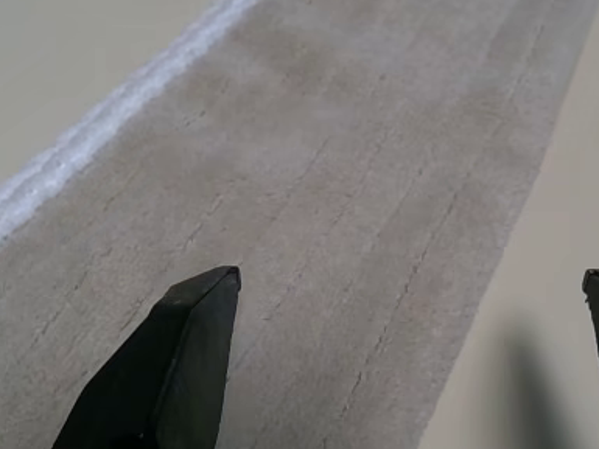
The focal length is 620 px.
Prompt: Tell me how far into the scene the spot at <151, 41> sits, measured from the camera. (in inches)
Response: 8.8 inches

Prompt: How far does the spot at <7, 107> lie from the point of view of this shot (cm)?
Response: 20.5 centimeters

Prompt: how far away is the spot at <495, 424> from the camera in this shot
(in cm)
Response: 14.3 centimeters

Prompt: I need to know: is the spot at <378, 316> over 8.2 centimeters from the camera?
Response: yes

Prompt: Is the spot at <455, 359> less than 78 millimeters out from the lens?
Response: no

